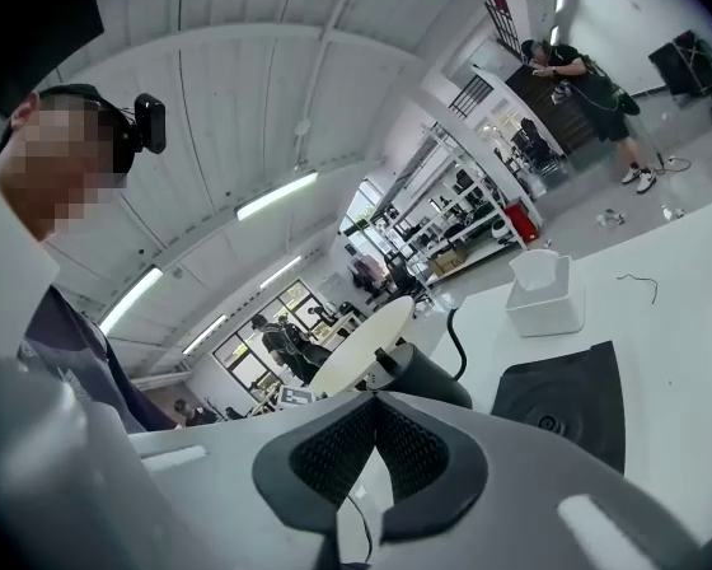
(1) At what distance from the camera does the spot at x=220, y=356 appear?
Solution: Approximately 411 centimetres
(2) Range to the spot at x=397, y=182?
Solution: Approximately 278 centimetres
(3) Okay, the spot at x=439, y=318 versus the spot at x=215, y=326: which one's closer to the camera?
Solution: The spot at x=439, y=318
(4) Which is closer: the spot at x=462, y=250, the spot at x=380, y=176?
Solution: The spot at x=462, y=250
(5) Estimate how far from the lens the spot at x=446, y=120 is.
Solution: Approximately 199 centimetres
